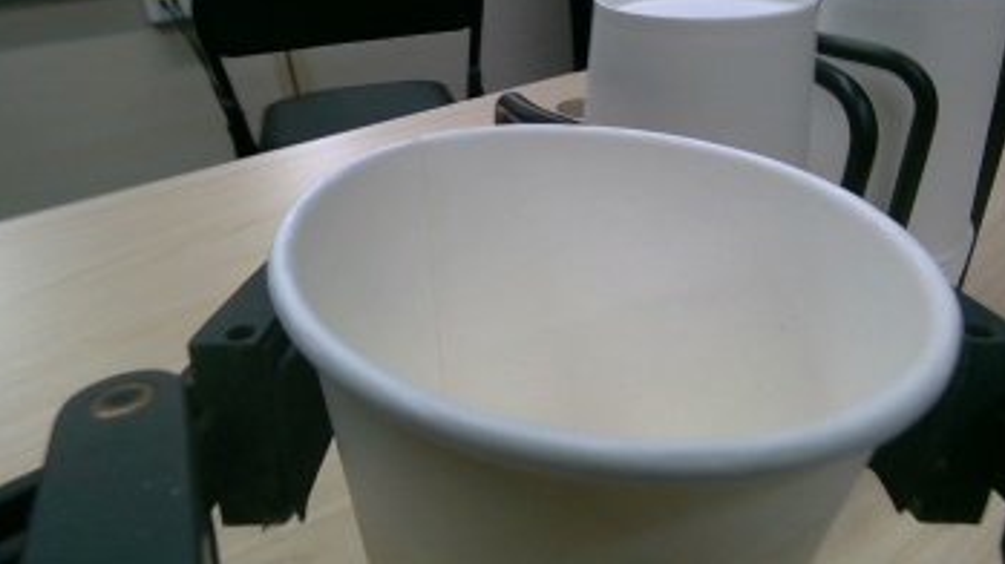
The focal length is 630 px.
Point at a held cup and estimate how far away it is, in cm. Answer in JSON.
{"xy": [611, 349], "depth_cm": 10.7}
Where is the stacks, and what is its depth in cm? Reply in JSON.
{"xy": [704, 58], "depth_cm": 13.8}
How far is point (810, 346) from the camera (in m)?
0.09
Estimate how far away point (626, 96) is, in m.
0.15
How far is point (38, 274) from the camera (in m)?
0.34
